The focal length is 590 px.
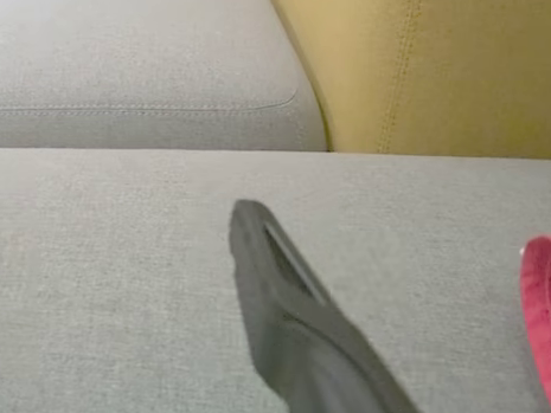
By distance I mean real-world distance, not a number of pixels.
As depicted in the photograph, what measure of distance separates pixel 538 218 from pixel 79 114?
40.0cm

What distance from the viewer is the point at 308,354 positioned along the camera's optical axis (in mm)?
83

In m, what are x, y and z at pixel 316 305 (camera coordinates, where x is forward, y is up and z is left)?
(0.089, -0.014, -0.005)

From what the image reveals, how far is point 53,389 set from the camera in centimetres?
22.5

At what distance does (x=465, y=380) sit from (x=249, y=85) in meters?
0.424

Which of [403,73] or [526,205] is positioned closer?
[526,205]

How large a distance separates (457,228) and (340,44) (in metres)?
0.322

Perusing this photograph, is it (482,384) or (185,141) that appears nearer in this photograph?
(482,384)

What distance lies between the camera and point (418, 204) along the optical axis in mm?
386

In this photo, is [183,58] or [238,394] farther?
[183,58]

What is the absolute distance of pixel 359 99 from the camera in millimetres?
601

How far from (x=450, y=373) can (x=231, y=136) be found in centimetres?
37.7

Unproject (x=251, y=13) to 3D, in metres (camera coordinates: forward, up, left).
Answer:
(0.817, 0.266, 0.031)

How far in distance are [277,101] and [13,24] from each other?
0.353 m

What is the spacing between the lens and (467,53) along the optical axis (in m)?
0.528

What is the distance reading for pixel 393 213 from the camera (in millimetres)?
371

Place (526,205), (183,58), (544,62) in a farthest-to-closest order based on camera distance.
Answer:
1. (183,58)
2. (544,62)
3. (526,205)

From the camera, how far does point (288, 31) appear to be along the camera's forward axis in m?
0.888

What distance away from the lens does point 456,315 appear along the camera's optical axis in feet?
0.982

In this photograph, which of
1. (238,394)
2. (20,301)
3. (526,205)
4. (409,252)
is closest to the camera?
(238,394)

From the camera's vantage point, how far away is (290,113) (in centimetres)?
63.0

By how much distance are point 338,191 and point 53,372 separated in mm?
217

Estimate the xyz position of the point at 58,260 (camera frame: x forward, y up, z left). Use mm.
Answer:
(289, -29, 110)
